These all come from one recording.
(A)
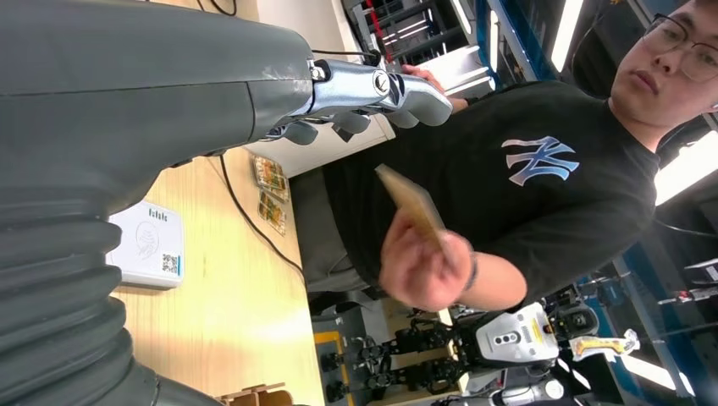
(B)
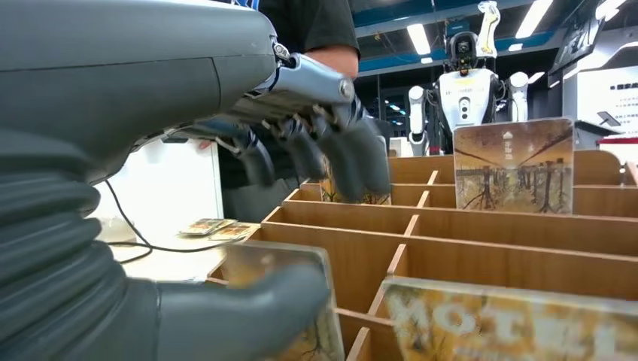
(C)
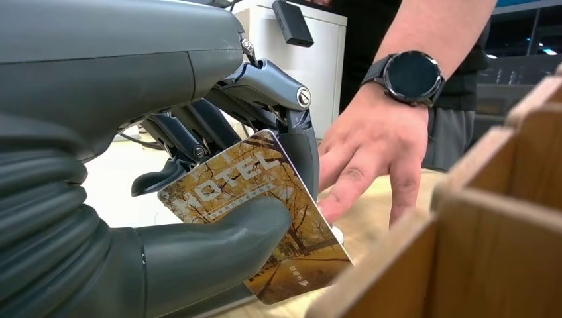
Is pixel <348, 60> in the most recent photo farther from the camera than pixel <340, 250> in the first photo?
No

